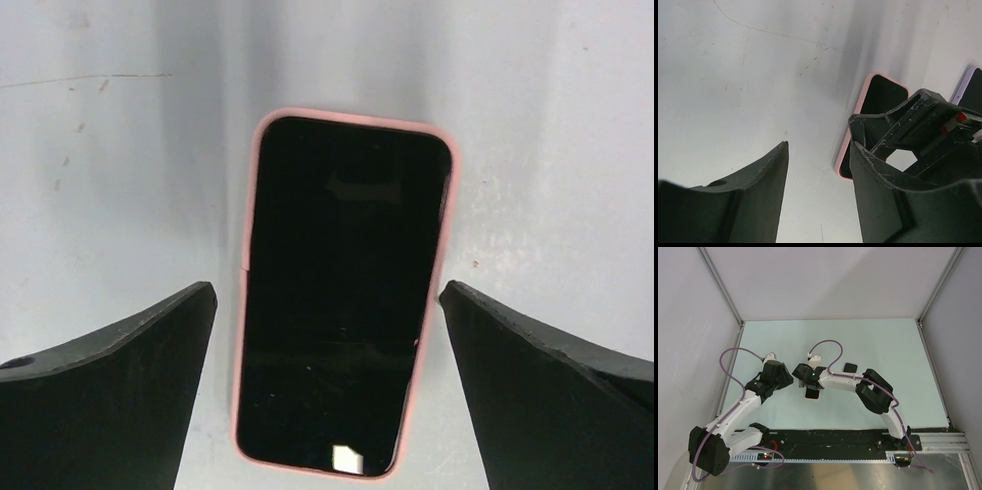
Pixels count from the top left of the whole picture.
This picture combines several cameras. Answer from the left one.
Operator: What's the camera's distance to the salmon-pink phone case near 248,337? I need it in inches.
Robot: 6.8 inches.
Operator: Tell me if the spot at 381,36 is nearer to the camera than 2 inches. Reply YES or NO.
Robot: NO.
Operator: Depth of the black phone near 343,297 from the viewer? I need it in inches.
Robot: 6.5 inches.
